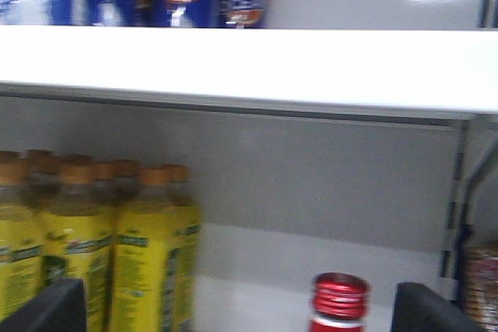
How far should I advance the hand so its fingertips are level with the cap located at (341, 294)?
12.3 centimeters.
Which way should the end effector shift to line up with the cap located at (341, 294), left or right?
Right.
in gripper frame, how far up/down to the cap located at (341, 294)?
7.4 centimeters down.
